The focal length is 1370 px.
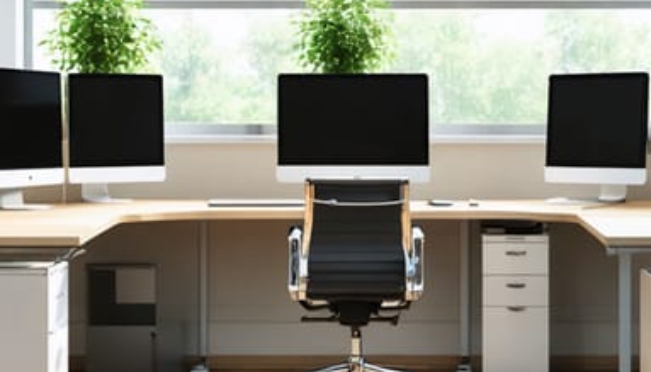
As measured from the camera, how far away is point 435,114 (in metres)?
6.49

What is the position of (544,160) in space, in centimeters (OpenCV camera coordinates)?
(102, -12, 630)

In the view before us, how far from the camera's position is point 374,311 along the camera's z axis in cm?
544

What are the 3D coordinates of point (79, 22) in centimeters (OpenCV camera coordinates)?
(-109, -72, 607)

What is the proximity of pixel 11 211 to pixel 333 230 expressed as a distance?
1.38 metres

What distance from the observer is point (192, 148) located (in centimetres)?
643

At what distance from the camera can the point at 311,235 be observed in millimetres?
5280

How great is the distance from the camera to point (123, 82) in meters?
6.03

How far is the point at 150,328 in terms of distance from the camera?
20.4ft

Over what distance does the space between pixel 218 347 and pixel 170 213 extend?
1.07 meters

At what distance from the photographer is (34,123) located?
5737 millimetres

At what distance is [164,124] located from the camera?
630 cm

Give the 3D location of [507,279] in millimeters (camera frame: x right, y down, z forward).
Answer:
(807, 414, 6071)

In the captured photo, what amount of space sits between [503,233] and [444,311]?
23.6 inches

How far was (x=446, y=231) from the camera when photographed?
6.49 metres

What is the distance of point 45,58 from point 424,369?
2.32m

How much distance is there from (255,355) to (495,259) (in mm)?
1265

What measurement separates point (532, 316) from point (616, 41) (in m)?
1.39
